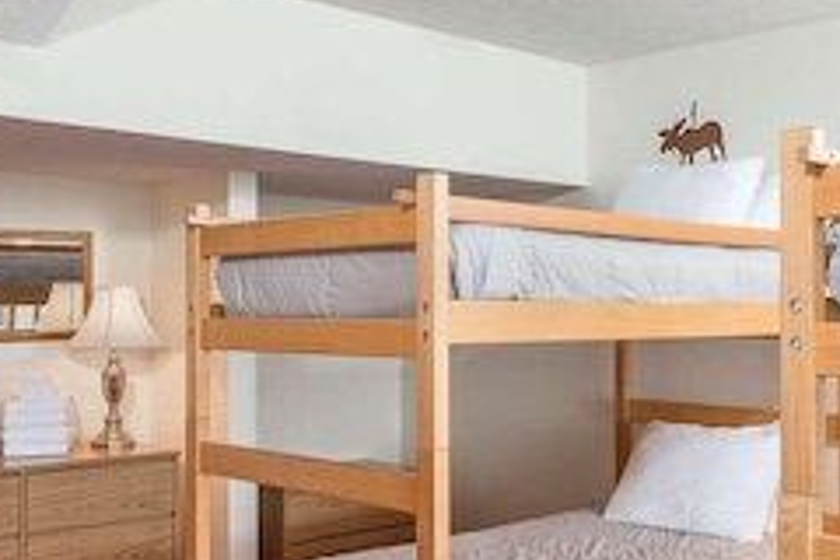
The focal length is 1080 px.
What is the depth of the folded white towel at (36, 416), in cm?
408.6
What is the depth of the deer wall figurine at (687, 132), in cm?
437.5
